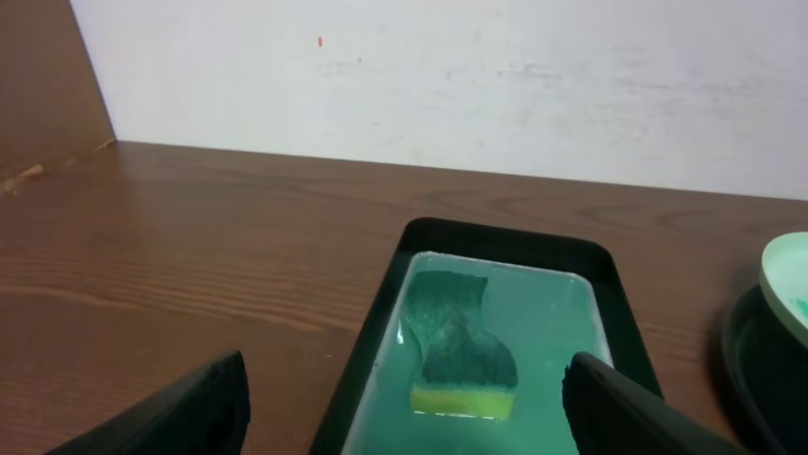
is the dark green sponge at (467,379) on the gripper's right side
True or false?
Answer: True
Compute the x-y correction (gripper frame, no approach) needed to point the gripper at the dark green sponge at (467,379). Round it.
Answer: Right 4 cm, then down 15 cm
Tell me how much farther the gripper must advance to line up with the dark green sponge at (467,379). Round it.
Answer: About 14 cm
